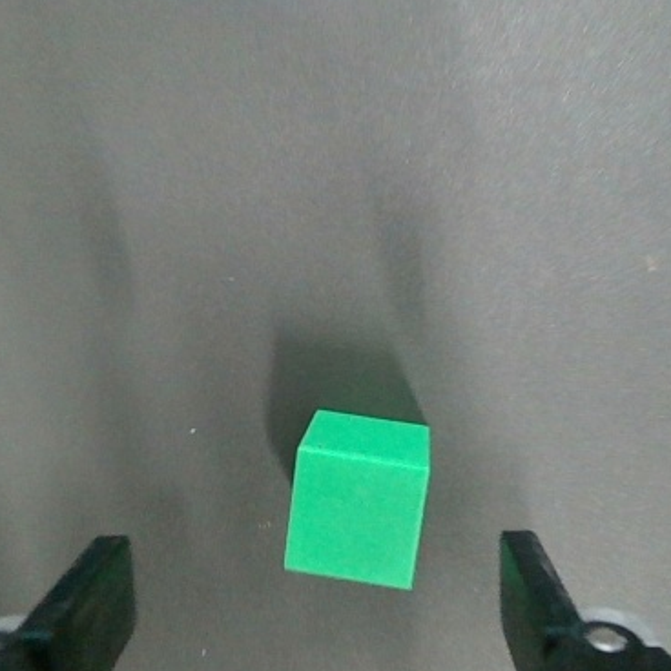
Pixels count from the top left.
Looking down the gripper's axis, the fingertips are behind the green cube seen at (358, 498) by 2.2 centimeters.
